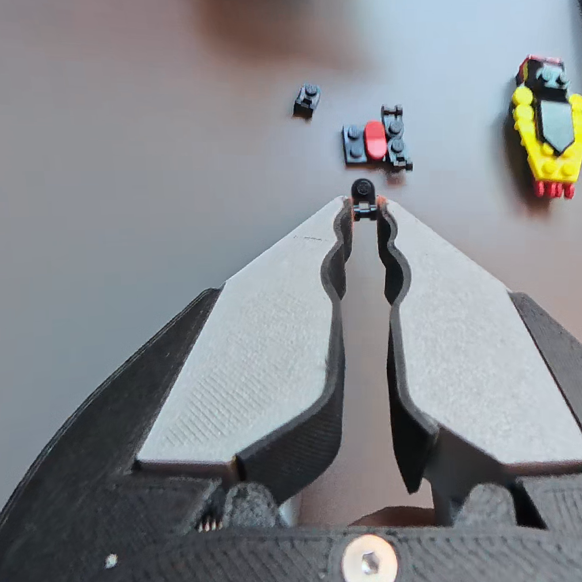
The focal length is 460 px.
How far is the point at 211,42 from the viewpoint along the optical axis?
18.8cm

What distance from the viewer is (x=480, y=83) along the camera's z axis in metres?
0.186

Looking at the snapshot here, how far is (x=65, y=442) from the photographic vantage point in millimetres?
75

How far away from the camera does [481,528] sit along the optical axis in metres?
0.053

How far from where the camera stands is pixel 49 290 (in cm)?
17.0

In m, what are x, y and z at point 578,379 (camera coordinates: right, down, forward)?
(0.048, 0.014, 0.071)

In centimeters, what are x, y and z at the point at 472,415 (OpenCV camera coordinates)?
(2.8, 1.9, 6.9)

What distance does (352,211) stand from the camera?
133 mm

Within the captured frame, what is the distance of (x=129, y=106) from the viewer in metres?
0.183

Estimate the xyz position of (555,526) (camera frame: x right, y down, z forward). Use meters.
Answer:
(0.033, 0.029, 0.055)

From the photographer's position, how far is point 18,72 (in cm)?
18.5

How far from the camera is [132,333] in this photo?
168 mm
